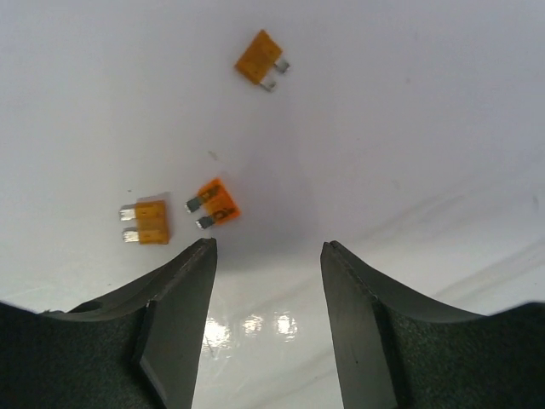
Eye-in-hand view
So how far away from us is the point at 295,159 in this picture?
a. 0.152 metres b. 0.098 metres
a.
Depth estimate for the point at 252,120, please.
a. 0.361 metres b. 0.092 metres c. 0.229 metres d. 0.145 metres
d.
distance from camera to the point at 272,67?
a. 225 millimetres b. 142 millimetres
b.
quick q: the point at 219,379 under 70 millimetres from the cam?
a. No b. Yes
a.
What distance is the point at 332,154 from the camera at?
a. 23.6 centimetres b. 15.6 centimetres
b.
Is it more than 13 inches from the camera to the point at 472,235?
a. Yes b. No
b.
